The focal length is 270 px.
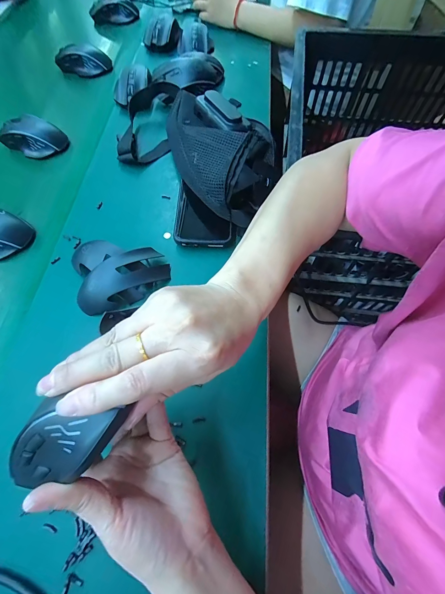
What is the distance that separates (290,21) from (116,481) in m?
0.849

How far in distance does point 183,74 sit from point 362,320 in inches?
23.71

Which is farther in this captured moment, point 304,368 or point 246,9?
point 246,9

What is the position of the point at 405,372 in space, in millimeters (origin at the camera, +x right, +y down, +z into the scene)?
(149, 62, 220)

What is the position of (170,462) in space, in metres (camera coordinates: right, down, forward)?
(-0.040, 0.126, 0.206)

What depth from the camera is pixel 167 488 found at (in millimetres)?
196

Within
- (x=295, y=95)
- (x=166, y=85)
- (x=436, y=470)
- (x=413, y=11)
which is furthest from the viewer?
(x=413, y=11)

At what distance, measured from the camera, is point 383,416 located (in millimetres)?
226

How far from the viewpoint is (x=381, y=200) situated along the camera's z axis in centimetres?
21.7

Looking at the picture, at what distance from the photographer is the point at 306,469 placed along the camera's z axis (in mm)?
364

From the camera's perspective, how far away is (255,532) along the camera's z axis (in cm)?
23.9

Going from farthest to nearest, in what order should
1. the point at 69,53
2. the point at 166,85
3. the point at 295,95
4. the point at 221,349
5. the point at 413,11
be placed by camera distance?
the point at 413,11, the point at 69,53, the point at 166,85, the point at 295,95, the point at 221,349

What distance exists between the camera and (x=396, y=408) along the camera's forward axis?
220 mm

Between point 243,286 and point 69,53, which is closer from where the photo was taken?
point 243,286

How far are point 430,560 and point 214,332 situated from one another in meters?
0.190

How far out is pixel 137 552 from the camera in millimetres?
161

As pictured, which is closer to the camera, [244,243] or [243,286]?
[243,286]

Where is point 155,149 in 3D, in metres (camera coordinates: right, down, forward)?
(-0.115, -0.251, 0.464)

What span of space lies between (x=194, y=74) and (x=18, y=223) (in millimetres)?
384

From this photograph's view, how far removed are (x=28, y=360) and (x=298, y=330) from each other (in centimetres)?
38.0

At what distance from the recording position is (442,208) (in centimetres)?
18.1

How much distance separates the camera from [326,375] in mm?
393

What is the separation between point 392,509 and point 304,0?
79.9cm
